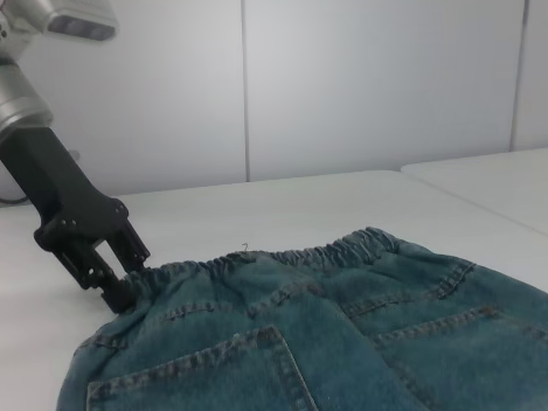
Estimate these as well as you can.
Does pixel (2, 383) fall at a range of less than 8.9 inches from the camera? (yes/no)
no
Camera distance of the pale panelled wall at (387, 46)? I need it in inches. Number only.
35.8
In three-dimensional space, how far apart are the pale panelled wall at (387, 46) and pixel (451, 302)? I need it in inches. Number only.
18.6
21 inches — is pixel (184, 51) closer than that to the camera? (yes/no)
no
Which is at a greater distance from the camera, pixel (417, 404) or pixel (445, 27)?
pixel (445, 27)
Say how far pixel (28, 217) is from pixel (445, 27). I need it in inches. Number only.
22.4
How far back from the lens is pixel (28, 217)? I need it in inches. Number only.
30.1
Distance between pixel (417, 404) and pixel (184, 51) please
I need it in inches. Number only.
22.1
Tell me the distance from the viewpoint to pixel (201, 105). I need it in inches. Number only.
33.5
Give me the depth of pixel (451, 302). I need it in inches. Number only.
20.6
